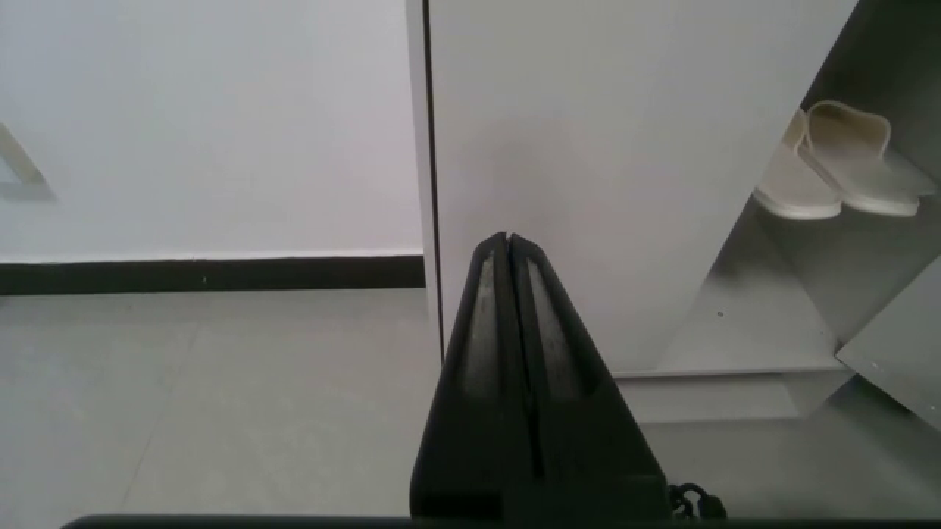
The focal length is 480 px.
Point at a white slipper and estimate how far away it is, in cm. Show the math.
Position in the image: (847, 131)
Endpoints: (813, 105), (914, 214)
Size in the image = √((914 - 813)² + (214 - 105)²) = 149 px
Physical size ≈ 16.3 cm
Depth = focal length · physical size / size in the image = 480 · 16.3 / 149 = 52.5 cm
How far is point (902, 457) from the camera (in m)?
0.740
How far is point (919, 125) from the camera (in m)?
0.547
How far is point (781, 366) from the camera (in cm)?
64.6
